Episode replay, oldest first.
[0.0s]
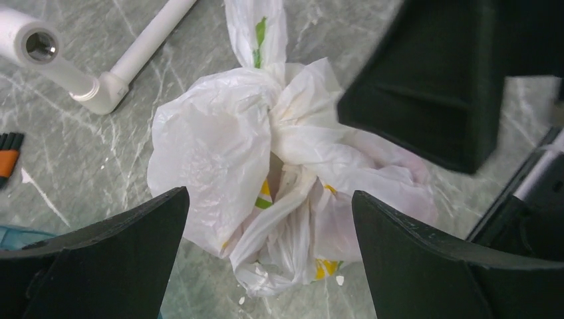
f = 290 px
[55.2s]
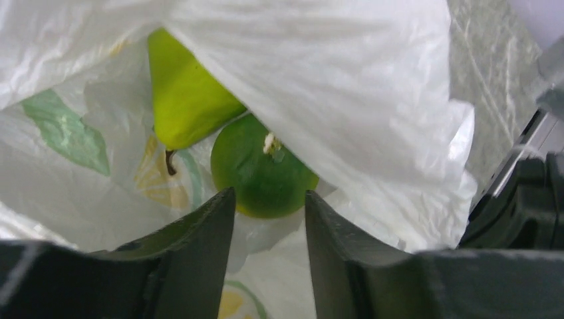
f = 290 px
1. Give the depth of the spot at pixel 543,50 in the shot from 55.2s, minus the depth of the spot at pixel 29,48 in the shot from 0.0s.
189 mm
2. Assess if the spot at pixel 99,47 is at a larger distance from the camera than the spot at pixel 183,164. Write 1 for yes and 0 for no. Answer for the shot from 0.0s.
1
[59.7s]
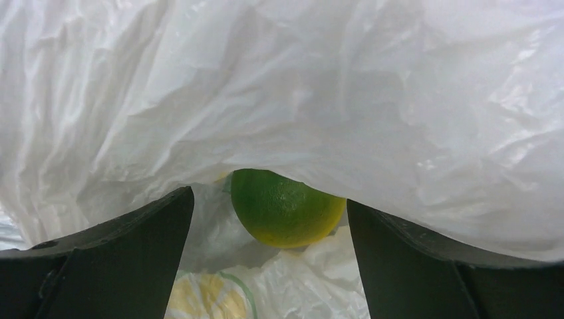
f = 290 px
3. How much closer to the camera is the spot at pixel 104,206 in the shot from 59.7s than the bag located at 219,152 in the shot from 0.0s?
41 mm
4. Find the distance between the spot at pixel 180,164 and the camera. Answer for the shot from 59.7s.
179 mm
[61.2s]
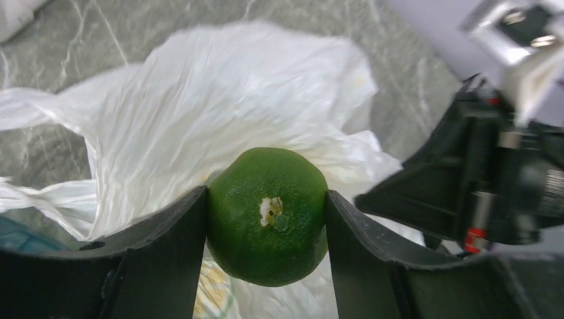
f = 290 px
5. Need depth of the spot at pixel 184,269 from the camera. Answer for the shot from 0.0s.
311 mm
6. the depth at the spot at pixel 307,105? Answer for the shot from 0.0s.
231 mm
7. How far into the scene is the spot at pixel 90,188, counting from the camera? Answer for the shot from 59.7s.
174 mm
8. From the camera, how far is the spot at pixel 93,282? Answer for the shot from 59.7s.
71 mm
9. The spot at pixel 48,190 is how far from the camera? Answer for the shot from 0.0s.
337 mm
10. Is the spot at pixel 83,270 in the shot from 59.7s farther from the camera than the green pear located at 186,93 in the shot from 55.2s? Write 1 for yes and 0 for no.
0
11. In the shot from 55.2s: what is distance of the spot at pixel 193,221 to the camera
96 mm
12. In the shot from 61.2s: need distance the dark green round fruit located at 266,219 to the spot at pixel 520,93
163 mm
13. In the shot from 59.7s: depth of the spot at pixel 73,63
180 mm
